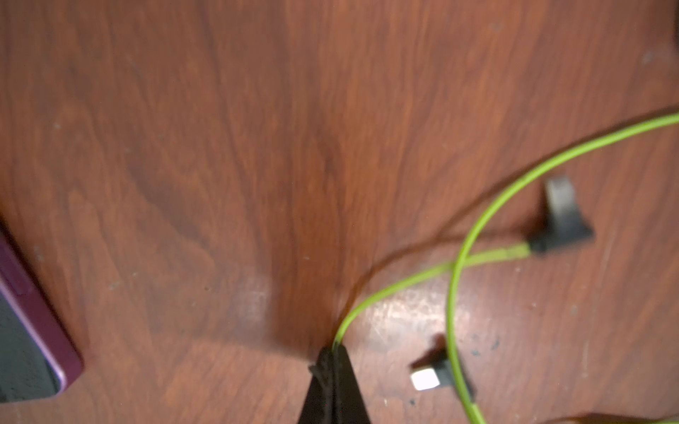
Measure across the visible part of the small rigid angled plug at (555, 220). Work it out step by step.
Real size ≈ 2.0 cm
Opposite edges: (545, 188), (564, 246)
Apparent size = √((564 − 545)² + (246 − 188)²) = 61 px
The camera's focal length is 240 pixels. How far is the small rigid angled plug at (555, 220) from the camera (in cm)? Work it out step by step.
Distance from the camera = focal length × real size ÷ apparent size = 240 × 2.0 ÷ 61 = 7.9 cm
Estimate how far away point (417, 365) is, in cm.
9.9
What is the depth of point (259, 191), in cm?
7.9
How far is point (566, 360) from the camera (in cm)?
9.7
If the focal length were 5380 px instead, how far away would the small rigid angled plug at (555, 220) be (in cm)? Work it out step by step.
Distance from the camera = focal length × real size ÷ apparent size = 5380 × 2.0 ÷ 61 = 176.4 cm
